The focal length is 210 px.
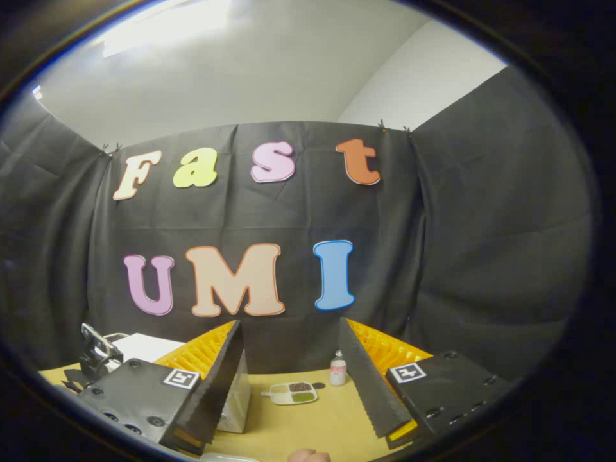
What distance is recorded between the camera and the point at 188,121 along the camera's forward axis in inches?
70.41

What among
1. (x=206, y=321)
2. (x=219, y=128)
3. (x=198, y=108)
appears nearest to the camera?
(x=206, y=321)

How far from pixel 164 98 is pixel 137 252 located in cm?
194.1

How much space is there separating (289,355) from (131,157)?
1391 millimetres

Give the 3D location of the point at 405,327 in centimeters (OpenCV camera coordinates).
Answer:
(47.7, 50.7, 79.2)

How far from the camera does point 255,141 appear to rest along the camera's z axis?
869mm

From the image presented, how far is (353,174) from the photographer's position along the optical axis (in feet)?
2.86

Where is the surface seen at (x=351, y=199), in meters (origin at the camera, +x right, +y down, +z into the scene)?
(0.186, -0.150, 0.853)

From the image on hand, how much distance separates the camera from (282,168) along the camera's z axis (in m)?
0.84

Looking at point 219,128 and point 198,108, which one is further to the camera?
point 198,108

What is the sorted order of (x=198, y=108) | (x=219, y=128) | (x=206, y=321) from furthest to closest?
1. (x=198, y=108)
2. (x=219, y=128)
3. (x=206, y=321)

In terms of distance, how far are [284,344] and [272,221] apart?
1.848 ft

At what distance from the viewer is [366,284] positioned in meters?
0.80

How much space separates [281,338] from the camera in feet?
2.29

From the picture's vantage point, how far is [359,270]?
2.634ft

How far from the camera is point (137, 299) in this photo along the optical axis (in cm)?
61.6

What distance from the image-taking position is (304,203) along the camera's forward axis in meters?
0.82

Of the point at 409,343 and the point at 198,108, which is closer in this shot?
the point at 409,343

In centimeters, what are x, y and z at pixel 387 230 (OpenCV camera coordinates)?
(34.3, -0.3, 83.4)

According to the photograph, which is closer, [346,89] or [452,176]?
[452,176]

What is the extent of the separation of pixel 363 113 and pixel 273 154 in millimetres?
1391

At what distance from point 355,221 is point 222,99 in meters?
2.04

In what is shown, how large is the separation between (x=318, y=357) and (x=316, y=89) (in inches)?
99.33
